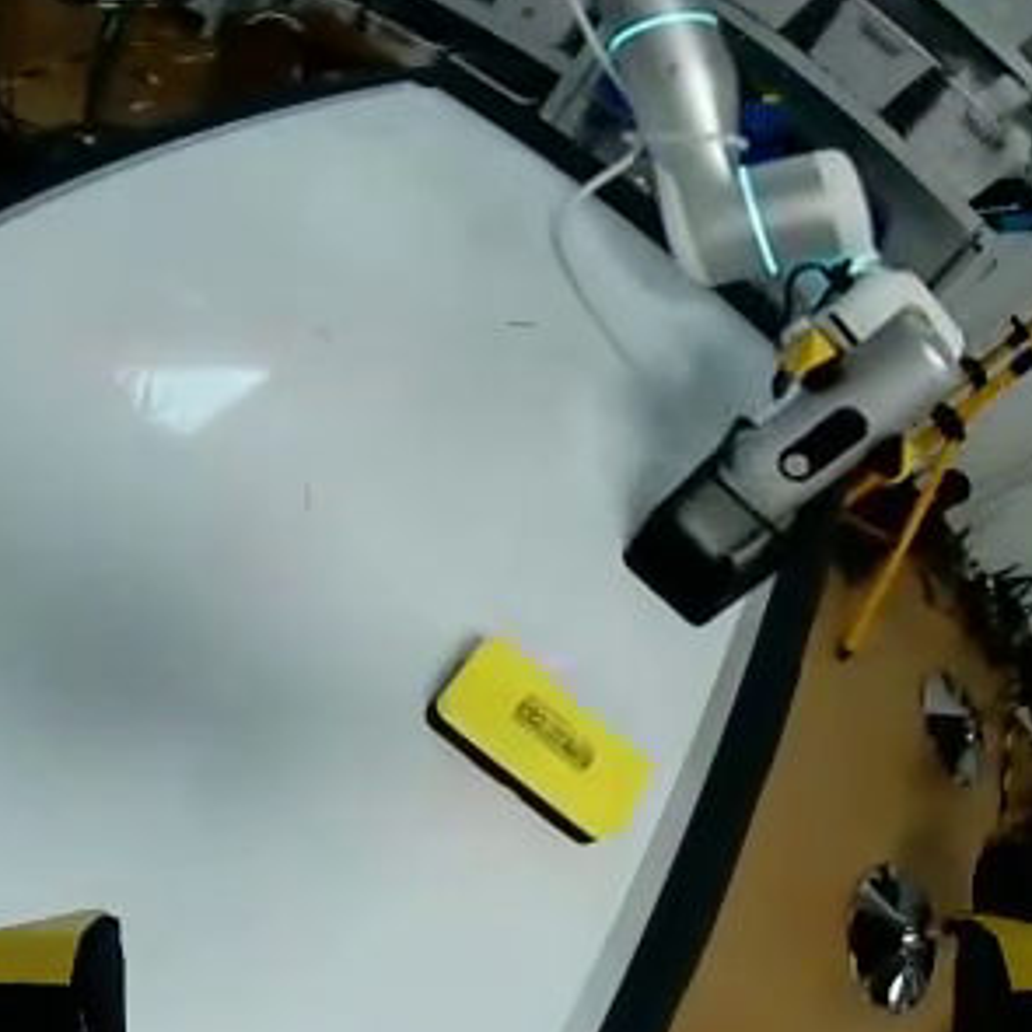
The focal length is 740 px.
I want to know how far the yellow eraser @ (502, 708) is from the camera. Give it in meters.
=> 0.346 metres.
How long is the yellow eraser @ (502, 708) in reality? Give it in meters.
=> Looks like 0.110 metres.
